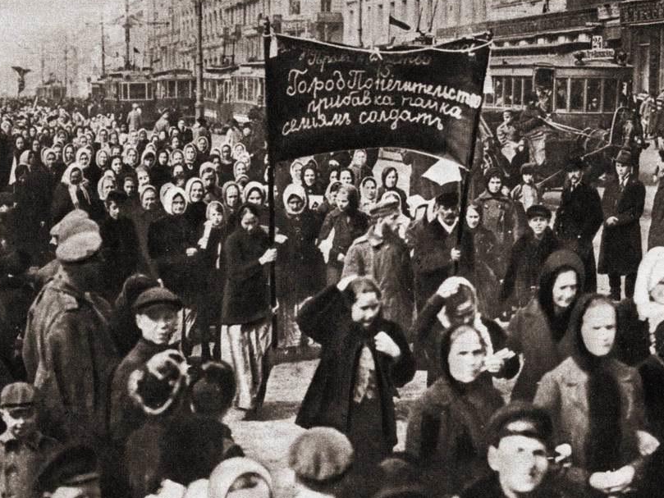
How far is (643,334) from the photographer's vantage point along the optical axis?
5.91 meters

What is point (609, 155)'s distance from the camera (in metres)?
7.15

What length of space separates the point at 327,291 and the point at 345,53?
1.39 m

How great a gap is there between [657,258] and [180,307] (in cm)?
315

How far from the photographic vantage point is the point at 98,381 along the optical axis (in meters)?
4.97

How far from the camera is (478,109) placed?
591 centimetres

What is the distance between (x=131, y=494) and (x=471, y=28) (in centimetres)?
362

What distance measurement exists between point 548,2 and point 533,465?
3.60 m

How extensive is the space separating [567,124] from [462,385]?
11.8ft

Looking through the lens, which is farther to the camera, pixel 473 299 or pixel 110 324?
pixel 473 299

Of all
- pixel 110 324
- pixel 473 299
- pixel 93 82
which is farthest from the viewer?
pixel 93 82

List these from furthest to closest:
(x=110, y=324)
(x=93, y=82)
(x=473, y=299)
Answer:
(x=93, y=82) > (x=473, y=299) > (x=110, y=324)

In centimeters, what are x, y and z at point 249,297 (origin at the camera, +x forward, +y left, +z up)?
(627, 50, -29)

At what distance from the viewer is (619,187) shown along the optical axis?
22.8 ft

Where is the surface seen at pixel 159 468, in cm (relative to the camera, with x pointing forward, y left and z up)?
(497, 83, -105)

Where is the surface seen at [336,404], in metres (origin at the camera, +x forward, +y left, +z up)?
(5.48, -0.02, -0.82)

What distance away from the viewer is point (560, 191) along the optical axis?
702cm

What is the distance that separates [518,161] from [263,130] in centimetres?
179

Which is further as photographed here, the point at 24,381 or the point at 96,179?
the point at 96,179

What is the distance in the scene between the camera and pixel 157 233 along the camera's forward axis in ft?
21.3

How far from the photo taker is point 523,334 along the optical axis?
5.67 metres

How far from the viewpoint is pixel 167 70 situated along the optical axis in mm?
7241
